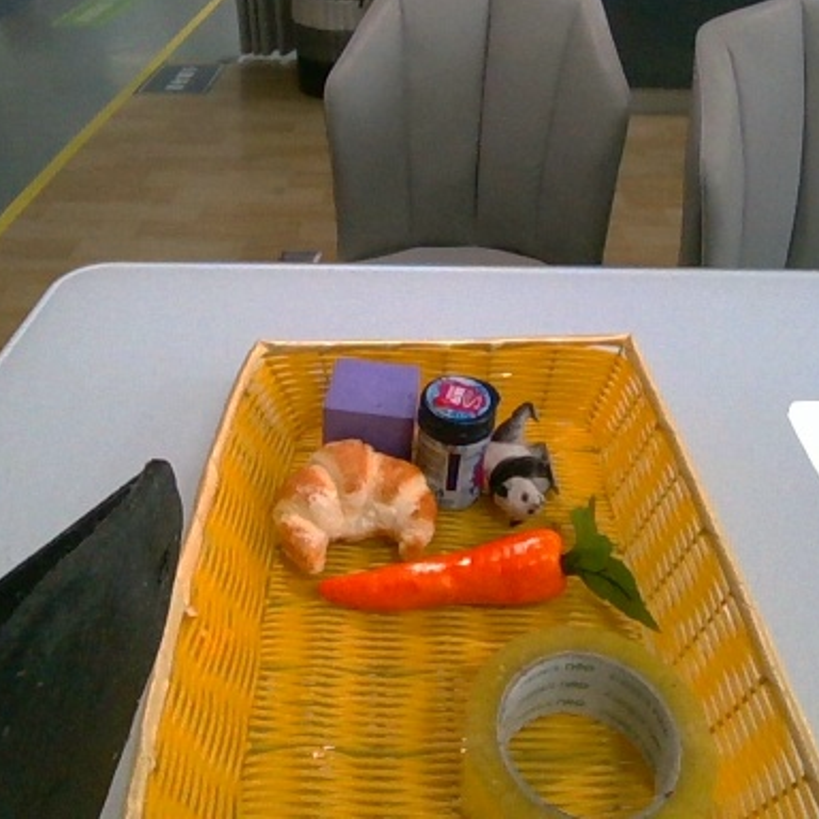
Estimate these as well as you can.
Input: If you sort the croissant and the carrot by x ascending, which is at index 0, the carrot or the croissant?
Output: the croissant
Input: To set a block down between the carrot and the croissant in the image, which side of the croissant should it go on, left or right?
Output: right
